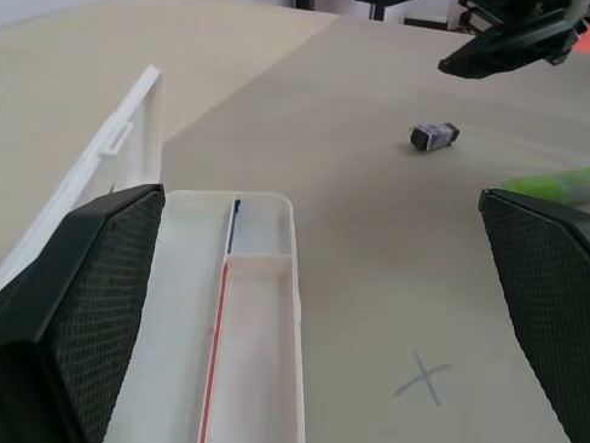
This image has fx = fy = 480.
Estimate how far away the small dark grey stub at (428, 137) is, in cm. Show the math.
Physical span ≈ 3.9 cm
Opposite edges: (410, 138), (457, 136)
Span in the image = sqrt((457 - 410)^2 + (138 - 136)^2) = 47 px
Distance from the camera = focal length * physical span / span in the image = 480 * 3.9 / 47 = 39.8 cm
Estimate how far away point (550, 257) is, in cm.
7.7
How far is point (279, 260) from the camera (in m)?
0.250
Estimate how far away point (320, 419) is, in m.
0.183
